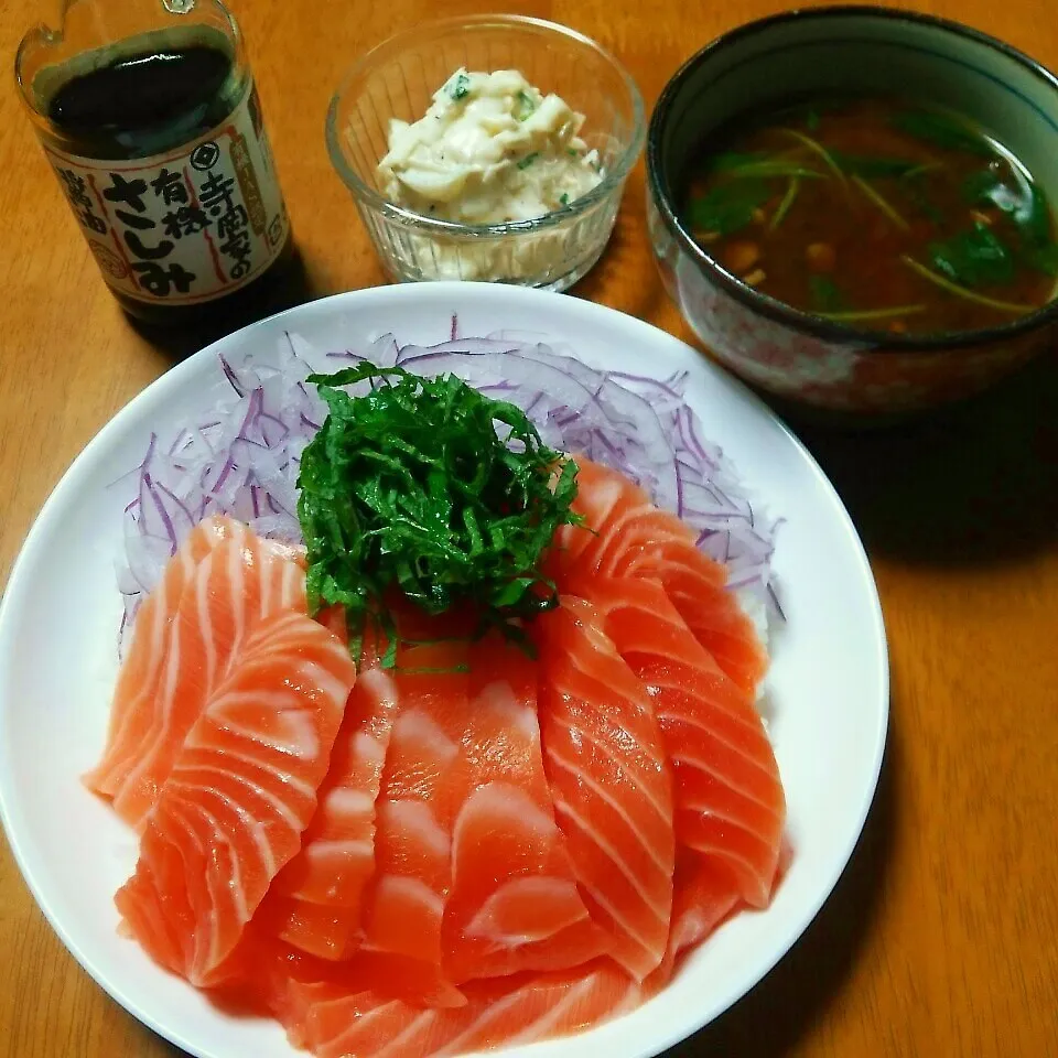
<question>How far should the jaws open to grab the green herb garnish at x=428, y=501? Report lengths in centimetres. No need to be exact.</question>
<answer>7</answer>
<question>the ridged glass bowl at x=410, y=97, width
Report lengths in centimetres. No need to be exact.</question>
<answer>9</answer>
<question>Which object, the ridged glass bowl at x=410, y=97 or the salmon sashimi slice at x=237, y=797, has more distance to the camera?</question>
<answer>ridged glass bowl</answer>
